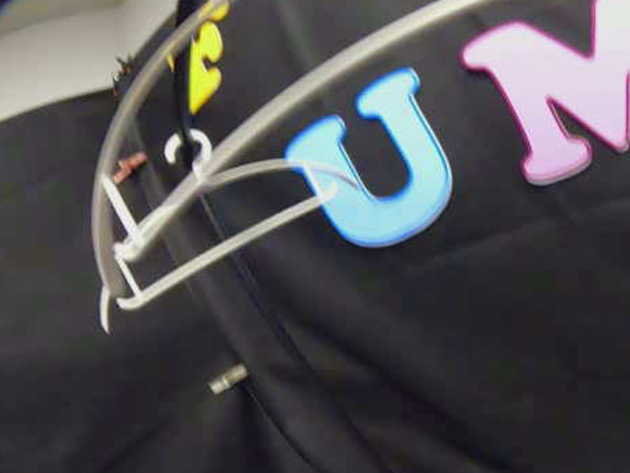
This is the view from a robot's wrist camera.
**distance from camera to the surface at [182, 257], in cm? Leave out the unit.**
118.0

**Could you tell me how far apart the surface at [466, 48] and the surface at [166, 384] really are, in cm? Leave out the unit.**
109.7

**How far is the surface at [466, 48] from where the picture was taken, in cm? Leave out the unit.**
62.2

**For the surface at [444, 228] and the surface at [320, 275], whose distance to the camera is larger?**
surface at [320, 275]

**Find the distance between the surface at [284, 301] and the camera. Give it in cm. Leave out the unit.**
102.5

**How far into the scene is the surface at [166, 384], counting from the camera, in cm? Leave out the unit.**
111.4

**Camera-to-surface at [142, 388] range, in cm? Leave out the unit.**
110.1

